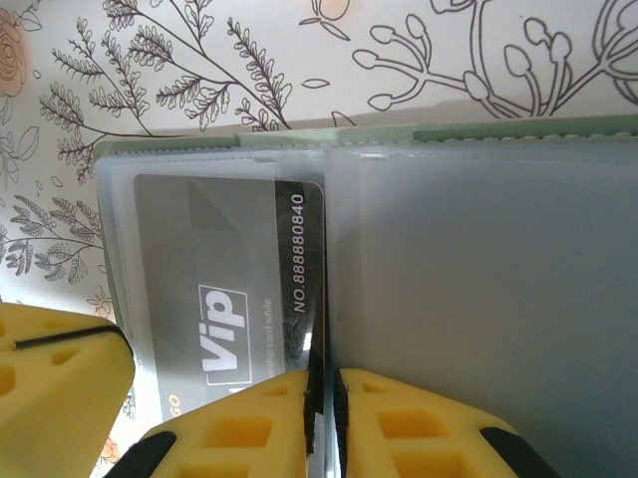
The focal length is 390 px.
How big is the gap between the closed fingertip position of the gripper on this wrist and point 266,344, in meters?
0.018

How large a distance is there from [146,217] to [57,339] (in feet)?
0.119

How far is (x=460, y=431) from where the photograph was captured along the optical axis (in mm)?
62

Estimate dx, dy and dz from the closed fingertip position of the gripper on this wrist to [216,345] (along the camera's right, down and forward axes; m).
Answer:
(-0.029, -0.007, 0.010)

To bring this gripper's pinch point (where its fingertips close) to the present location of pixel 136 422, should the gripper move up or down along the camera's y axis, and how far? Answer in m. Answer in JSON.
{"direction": "down", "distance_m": 0.037}

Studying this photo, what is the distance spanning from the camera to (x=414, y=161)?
0.071 meters

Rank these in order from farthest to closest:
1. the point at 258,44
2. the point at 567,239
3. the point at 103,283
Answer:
the point at 103,283
the point at 258,44
the point at 567,239

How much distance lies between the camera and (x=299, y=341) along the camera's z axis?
0.302 ft

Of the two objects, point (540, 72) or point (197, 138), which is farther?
point (197, 138)

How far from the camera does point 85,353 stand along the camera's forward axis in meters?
0.090

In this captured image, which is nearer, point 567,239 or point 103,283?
point 567,239

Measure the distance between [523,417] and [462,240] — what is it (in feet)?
0.112

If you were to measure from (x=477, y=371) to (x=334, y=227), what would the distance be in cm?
3.9

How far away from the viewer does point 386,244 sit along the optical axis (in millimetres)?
76

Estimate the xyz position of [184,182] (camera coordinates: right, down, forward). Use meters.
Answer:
(-0.034, -0.014, 0.097)

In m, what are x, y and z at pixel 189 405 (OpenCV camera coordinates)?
(-0.039, 0.050, 0.115)

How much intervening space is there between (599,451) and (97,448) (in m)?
0.104

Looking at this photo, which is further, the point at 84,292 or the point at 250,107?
the point at 84,292

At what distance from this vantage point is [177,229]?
0.101 m

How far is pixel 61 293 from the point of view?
0.518 ft

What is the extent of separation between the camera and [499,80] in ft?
0.220

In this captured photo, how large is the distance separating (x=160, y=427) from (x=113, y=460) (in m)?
0.138

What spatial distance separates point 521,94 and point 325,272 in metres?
0.050

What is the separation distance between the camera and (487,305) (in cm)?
6.9

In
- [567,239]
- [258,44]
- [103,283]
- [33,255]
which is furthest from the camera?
[33,255]

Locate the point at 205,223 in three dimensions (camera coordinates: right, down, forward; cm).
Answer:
(-2.9, -0.4, 9.6)

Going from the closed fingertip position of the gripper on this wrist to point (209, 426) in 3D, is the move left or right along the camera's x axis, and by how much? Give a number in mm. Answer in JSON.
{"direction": "left", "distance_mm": 20}
